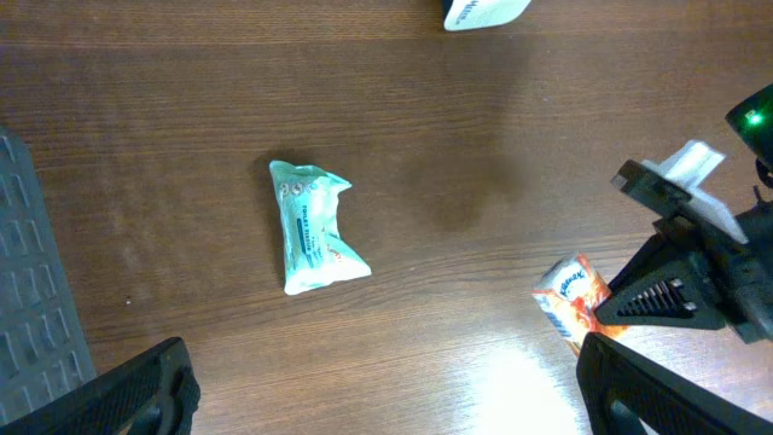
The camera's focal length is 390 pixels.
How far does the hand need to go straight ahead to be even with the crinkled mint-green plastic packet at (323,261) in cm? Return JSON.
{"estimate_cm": 23.1}
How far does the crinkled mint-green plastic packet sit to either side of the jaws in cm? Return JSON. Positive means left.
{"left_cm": 5.8}
